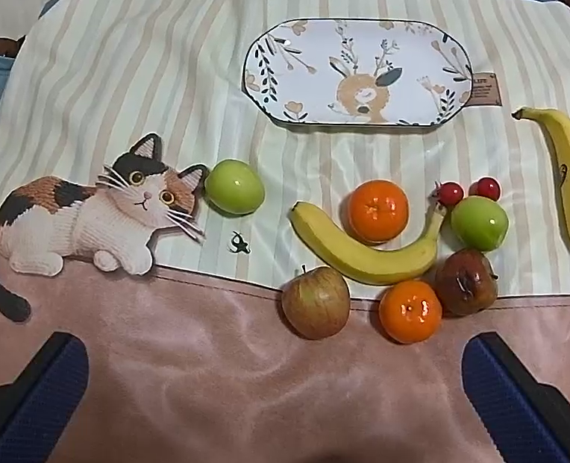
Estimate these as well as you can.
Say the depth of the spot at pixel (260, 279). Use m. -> 0.425 m.
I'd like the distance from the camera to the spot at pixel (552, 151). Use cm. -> It's 47.3 cm away.
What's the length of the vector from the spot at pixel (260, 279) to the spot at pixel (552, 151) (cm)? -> That's roughly 37.0 cm.
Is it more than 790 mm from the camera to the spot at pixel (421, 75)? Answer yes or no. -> No.
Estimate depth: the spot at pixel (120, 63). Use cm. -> It's about 49.7 cm away.
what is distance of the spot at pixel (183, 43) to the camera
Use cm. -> Somewhere near 49.8 cm.
